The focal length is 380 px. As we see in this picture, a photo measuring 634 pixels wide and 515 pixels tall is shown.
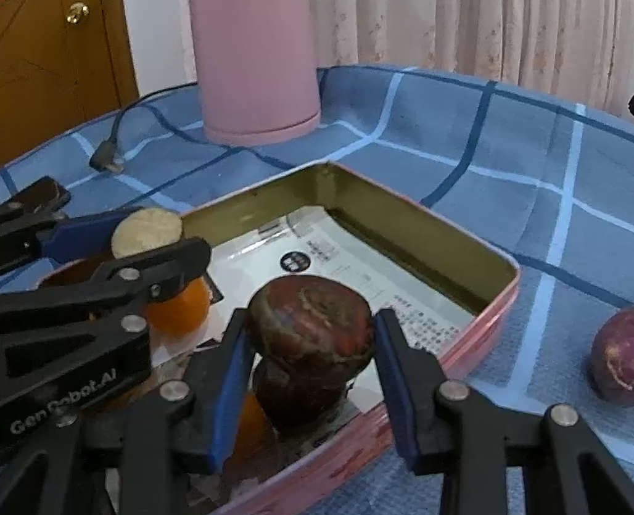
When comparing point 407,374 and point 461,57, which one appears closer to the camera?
point 407,374

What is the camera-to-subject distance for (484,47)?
43.93 inches

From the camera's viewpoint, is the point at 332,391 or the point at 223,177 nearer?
the point at 332,391

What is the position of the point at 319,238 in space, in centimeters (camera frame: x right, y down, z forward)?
(0.2, -1.3, 24.9)

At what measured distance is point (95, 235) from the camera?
145 millimetres

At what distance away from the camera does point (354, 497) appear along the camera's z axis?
0.418ft

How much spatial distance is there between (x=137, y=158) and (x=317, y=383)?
0.36 metres

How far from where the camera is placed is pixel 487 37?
109.0 cm

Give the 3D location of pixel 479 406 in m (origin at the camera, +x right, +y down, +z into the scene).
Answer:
(0.035, 0.033, 0.072)

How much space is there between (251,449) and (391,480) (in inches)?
2.27

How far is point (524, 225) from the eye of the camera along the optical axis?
0.822 feet

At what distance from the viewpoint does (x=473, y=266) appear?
0.18 m

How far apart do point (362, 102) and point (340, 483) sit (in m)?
0.39

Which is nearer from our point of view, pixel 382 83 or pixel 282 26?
pixel 282 26

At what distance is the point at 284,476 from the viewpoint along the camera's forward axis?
9.4 centimetres

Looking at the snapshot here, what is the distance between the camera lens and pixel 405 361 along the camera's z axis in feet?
0.30

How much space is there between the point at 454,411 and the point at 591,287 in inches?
7.60

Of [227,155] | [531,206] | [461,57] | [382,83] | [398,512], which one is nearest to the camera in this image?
[398,512]

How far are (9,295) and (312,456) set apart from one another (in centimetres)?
9.8

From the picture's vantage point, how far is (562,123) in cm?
30.0

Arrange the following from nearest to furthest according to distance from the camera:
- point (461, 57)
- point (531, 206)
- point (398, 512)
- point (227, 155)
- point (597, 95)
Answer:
point (398, 512) → point (531, 206) → point (227, 155) → point (461, 57) → point (597, 95)

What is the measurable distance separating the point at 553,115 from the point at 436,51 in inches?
39.94

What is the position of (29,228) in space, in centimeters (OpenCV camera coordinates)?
(-11.6, -0.9, 12.1)
